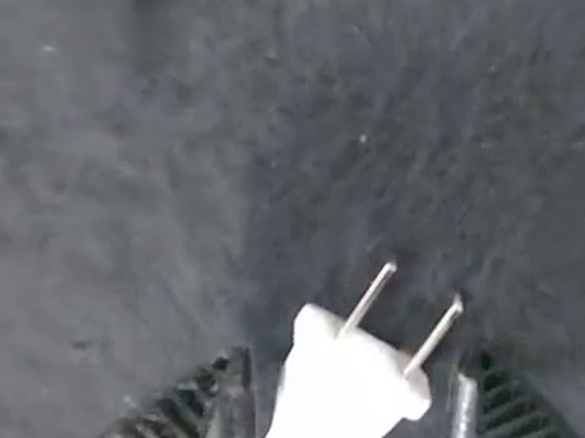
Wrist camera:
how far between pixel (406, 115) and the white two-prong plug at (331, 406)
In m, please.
0.046 m.
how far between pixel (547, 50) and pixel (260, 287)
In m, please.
0.055 m.
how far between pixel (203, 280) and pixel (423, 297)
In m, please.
0.035 m.
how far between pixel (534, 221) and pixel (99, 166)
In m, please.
0.066 m.
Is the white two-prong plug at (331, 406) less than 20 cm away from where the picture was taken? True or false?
True.
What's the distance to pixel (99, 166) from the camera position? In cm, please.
11.1 cm.
